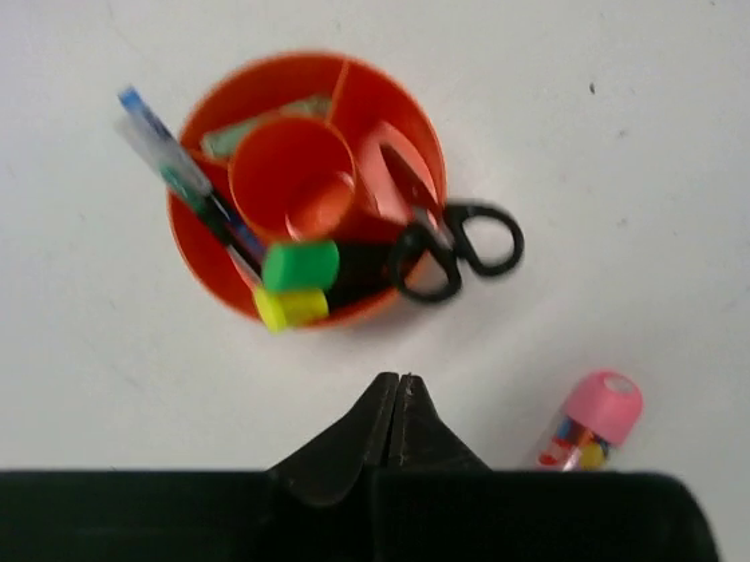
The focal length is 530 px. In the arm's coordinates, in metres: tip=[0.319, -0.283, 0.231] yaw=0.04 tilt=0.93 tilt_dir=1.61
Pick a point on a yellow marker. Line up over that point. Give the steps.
Yellow marker: pixel (296, 308)
Where the gripper would land: (414, 363)
Offset right in the image ≈ -0.059 m
Offset up in the image ≈ 0.030 m
Image right, in the arm's axes = (cos(yaw), sin(yaw)) = (cos(0.04), sin(0.04)) = (0.999, 0.040)
Image up, in the arm's axes = (-sin(yaw), cos(yaw)) = (-0.040, 0.999)
Move = offset right * image right + offset up * image up = -0.059 * (0.999, 0.040) + 0.030 * (-0.040, 0.999) = (-0.060, 0.028) m
New position = tip + move = (0.319, -0.283) + (-0.060, 0.028) = (0.259, -0.255) m
Length of the move = sqrt((-0.060)^2 + 0.028^2) = 0.066 m
Lined up to begin with (within 0.02 m)? 0.066 >= 0.02, so no
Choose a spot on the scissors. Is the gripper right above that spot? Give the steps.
Scissors: pixel (445, 240)
Where the gripper would land: (414, 363)
Offset right in the image ≈ 0.018 m
Offset up in the image ≈ 0.067 m
Image right, in the arm's axes = (cos(yaw), sin(yaw)) = (cos(0.04), sin(0.04)) = (0.999, 0.040)
Image up, in the arm's axes = (-sin(yaw), cos(yaw)) = (-0.040, 0.999)
Move = offset right * image right + offset up * image up = 0.018 * (0.999, 0.040) + 0.067 * (-0.040, 0.999) = (0.015, 0.068) m
New position = tip + move = (0.319, -0.283) + (0.015, 0.068) = (0.334, -0.215) m
Length of the move = sqrt(0.015^2 + 0.068^2) = 0.070 m
Lined up (within 0.02 m)? 0.070 >= 0.02, so no
